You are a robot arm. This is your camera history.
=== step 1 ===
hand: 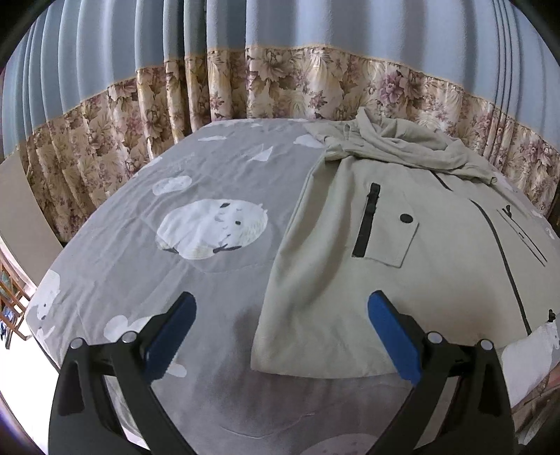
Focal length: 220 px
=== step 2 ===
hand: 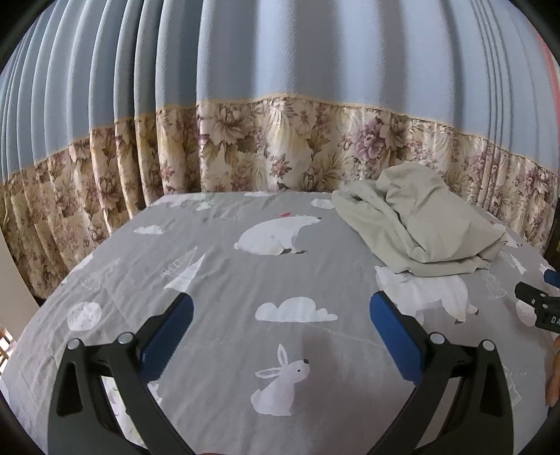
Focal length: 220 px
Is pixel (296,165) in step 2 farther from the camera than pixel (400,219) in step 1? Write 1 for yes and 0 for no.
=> 1
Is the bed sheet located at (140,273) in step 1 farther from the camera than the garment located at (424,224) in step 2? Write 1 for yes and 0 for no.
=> 0
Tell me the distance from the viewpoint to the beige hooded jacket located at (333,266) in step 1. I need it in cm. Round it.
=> ~16 cm
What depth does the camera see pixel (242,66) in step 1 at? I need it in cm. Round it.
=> ~57 cm
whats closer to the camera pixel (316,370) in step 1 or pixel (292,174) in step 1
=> pixel (316,370) in step 1
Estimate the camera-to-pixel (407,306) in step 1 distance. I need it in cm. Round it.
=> ~13 cm
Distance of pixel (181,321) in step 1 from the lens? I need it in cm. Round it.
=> ~9 cm
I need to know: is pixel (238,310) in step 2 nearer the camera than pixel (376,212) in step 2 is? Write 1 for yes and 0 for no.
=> 1
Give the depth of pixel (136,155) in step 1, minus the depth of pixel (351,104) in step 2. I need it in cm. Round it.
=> 23 cm
